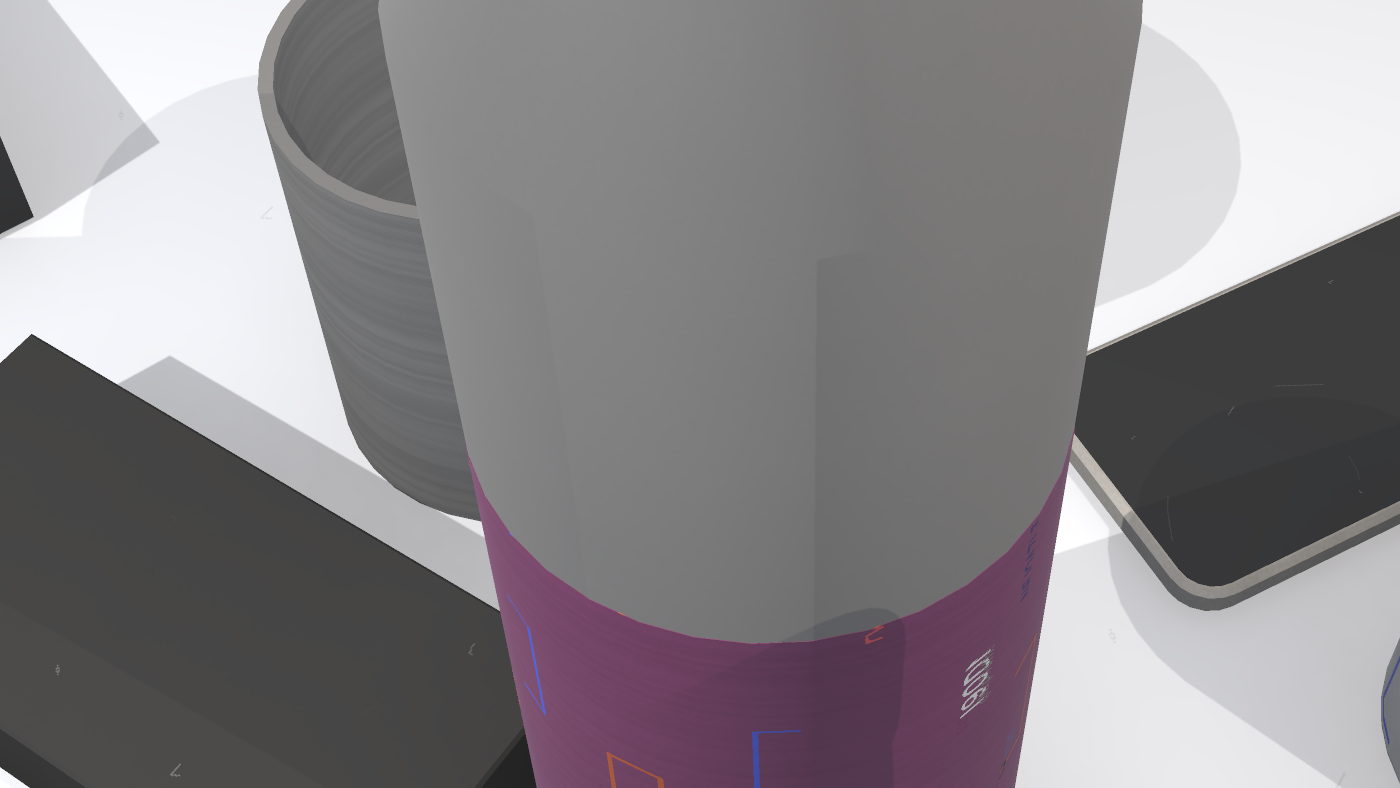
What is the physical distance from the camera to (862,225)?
0.754ft

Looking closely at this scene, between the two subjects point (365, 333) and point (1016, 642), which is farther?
point (365, 333)

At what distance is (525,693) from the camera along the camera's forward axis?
1.154ft

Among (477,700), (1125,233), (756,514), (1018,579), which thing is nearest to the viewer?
(756,514)

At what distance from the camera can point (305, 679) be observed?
43.5cm

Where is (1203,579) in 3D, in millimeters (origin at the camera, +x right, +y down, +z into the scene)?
(106, 39, 467)

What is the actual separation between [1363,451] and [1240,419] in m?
0.03

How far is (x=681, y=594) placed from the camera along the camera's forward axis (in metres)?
0.29

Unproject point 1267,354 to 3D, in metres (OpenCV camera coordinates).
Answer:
(0.128, -0.009, 0.502)

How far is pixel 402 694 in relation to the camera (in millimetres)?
433

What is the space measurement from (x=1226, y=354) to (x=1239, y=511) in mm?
43

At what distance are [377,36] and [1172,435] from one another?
19.3 cm

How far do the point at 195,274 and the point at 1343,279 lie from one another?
27.2cm

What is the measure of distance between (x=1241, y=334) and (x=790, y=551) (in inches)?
10.17

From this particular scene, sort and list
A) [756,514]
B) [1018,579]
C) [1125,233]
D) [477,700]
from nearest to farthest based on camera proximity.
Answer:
[756,514]
[1018,579]
[477,700]
[1125,233]

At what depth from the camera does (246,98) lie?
0.57 meters

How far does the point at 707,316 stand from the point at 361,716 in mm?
215

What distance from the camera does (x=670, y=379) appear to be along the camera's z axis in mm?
249

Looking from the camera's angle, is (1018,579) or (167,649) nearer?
(1018,579)

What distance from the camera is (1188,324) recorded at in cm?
50.8

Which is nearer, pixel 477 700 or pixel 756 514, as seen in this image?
pixel 756 514

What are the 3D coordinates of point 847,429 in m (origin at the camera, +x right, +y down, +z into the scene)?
(0.017, 0.004, 0.256)

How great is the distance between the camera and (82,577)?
0.45 m
